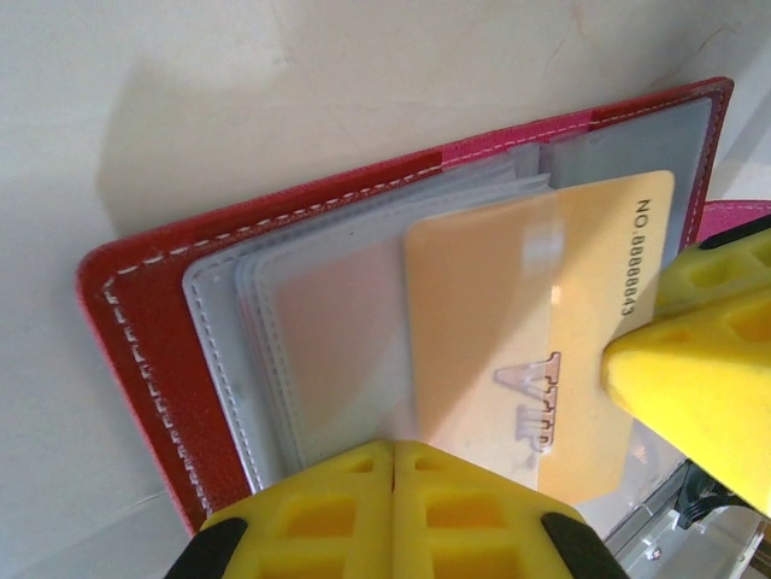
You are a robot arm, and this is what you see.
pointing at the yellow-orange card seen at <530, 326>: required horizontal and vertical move 0.03 m right, 0.03 m up.
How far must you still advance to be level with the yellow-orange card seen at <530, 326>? Around 0.01 m.
